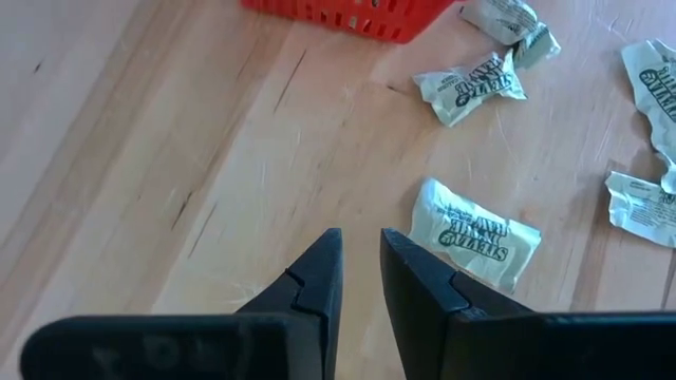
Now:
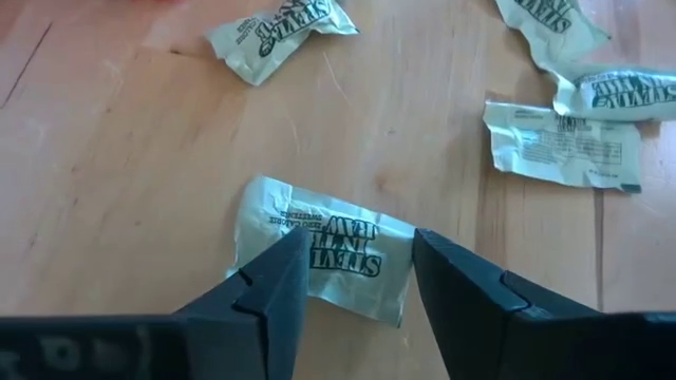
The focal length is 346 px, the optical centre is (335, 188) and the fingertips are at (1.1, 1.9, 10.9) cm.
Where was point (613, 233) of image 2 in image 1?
out of view
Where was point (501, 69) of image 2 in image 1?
[624, 143]
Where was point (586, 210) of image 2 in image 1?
[664, 263]
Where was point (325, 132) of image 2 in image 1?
[490, 169]
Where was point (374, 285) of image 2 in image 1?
[500, 266]
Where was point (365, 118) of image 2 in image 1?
[519, 165]
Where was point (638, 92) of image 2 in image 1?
out of view
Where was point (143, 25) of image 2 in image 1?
[369, 62]
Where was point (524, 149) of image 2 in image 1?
[632, 212]
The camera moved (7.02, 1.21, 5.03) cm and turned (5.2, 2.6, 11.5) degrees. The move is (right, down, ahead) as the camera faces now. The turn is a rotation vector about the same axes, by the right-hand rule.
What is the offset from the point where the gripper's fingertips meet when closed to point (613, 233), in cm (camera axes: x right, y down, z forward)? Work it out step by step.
Same point in image 1: out of view, so can't triangulate
Estimated depth ~ 12.1 cm
Right of the camera ~ 9.9 cm
Down from the camera ~ 1.6 cm
Offset = (right, down, depth) - fingertips = (9.9, 1.6, 12.1) - (1.1, 1.9, 10.9) = (8.8, -0.3, 1.2) cm
Would closing now pinch that exact spot? no
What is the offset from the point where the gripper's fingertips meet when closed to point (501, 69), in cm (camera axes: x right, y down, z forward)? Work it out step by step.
Same point in image 1: (624, 143)
Lens distortion: small
Without the rotation = (624, 143) rotated by (-5.2, -2.6, -11.5) degrees = (584, 123)
Parallax in x = 584 - 501 = 83 px
Pixels from centre = 584 - 335 = 249 px
Depth = (focal length * move right - pixels from centre * move ahead) / parallax = (346 * 7.02 - 249 * 5.03) / 83 = (2428.92 - 1252.47) / 83 = 1176.45 / 83 = 14.2 cm
Right of the camera = (x - centre x) * depth / focal length = (501 - 335) * 14.2 / 346 = 6.8 cm
Down from the camera = (y - centre y) * depth / focal length = (69 - 188) * 14.2 / 346 = -4.9 cm
Offset = (right, down, depth) - fingertips = (6.8, -4.9, 14.2) - (1.1, 1.9, 10.9) = (5.7, -6.8, 3.3) cm
Would closing now pinch that exact spot? no
